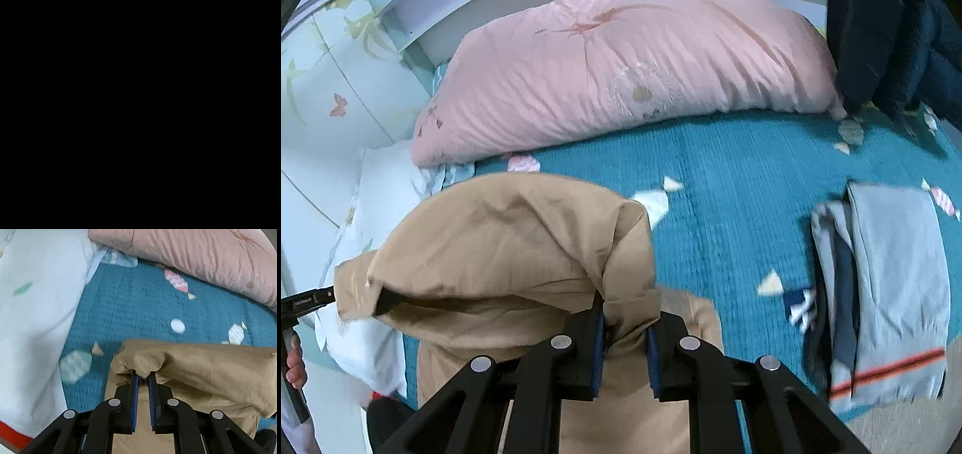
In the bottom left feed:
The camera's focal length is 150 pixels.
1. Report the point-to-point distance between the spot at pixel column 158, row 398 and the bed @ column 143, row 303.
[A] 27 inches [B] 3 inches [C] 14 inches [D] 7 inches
C
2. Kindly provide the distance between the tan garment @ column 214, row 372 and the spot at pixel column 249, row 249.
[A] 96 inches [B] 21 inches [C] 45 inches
B
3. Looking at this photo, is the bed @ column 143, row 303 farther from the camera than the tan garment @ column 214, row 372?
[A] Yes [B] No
A
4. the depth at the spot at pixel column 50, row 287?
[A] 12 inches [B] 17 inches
A
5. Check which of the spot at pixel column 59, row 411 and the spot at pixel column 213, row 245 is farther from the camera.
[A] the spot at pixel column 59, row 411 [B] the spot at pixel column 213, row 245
B
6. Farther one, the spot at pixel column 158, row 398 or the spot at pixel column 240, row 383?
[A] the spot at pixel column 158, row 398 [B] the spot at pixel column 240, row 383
B
